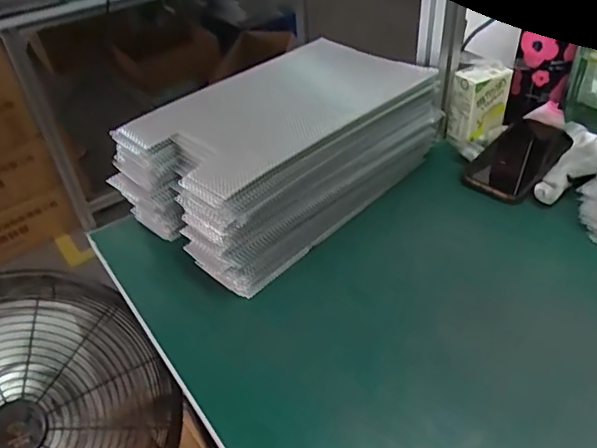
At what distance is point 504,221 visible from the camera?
632 millimetres

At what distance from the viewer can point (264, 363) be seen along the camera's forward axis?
19.91 inches

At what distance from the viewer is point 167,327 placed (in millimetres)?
560

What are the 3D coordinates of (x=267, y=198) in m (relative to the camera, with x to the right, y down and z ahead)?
(-0.031, -0.025, 0.531)

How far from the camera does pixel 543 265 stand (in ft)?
1.903

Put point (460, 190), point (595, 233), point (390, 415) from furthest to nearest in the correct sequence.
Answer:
point (460, 190) > point (595, 233) > point (390, 415)

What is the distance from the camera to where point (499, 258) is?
591mm

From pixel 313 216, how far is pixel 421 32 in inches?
11.30

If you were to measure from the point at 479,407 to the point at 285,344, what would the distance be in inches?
7.33

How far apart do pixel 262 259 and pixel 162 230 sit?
14.9cm

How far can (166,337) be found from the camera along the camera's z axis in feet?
1.802

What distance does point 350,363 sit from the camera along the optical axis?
50.3 centimetres

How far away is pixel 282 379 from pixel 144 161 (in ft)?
0.913

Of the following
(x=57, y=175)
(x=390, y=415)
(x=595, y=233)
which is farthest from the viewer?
(x=57, y=175)

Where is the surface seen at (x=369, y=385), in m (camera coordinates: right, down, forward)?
(0.065, 0.148, 0.487)

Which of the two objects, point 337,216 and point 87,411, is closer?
point 337,216

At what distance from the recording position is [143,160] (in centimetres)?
58.4

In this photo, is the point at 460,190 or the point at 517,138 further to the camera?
the point at 517,138

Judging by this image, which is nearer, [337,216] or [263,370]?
[263,370]

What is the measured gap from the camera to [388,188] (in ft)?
2.232

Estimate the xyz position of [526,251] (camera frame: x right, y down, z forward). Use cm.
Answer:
(25.6, 3.0, 59.6)

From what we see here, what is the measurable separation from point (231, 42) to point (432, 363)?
245.7cm

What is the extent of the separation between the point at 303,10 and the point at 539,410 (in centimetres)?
165.6
